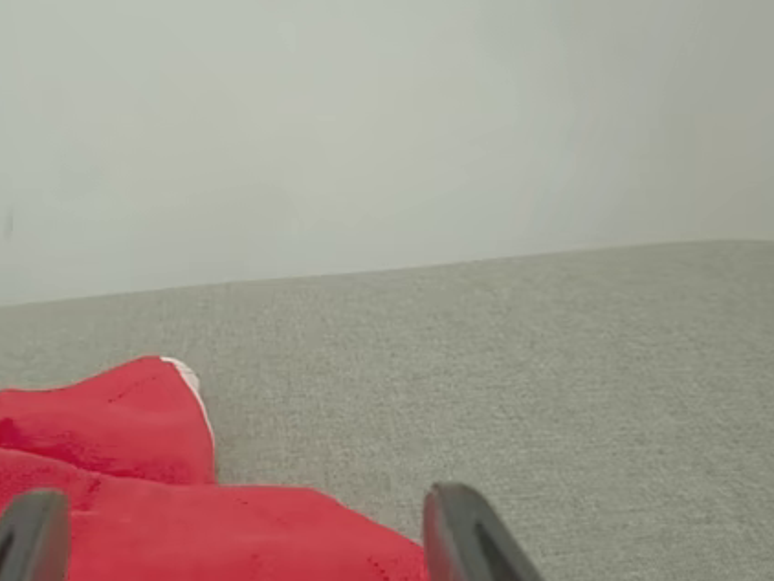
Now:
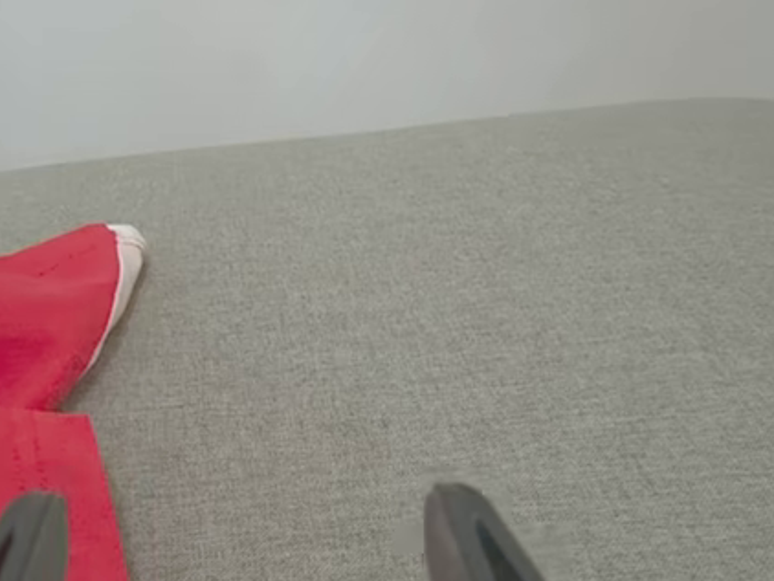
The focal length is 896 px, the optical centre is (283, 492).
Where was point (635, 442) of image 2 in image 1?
out of view
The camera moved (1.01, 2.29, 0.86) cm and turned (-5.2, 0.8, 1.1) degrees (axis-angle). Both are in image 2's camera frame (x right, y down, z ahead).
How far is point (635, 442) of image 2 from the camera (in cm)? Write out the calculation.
In image 1: out of view, so can't triangulate
Estimated depth ~ 23.1 cm
